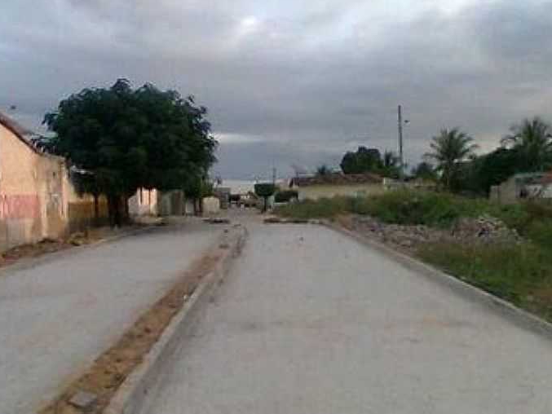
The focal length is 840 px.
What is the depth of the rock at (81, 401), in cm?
662.5
